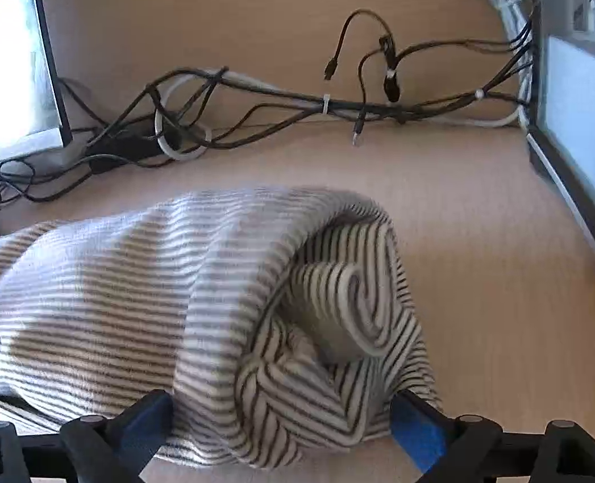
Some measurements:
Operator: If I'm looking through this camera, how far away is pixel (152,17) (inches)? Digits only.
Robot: 17.2
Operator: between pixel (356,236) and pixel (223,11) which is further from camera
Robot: pixel (223,11)
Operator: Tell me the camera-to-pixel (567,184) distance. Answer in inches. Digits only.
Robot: 10.2
